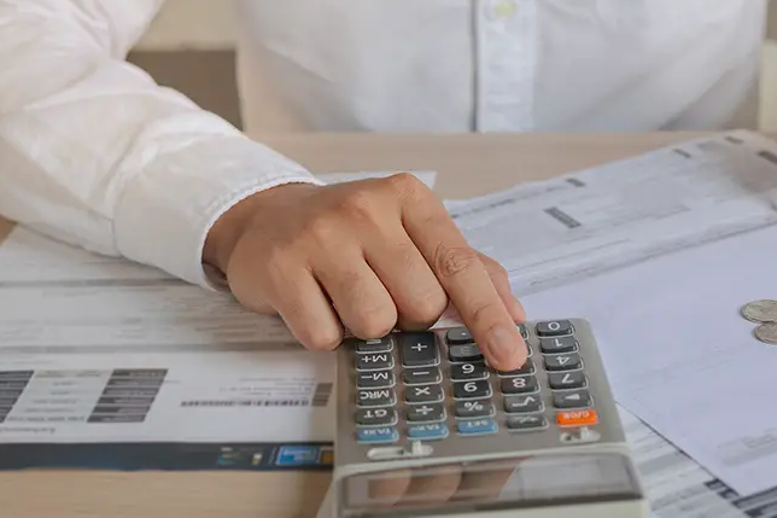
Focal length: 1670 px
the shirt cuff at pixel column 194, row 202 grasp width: 3.3 inches.
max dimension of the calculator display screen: 4.9 inches.
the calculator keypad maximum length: 4.3 inches.
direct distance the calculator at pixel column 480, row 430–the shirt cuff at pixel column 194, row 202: 10.7 inches.
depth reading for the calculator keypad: 30.6 inches.
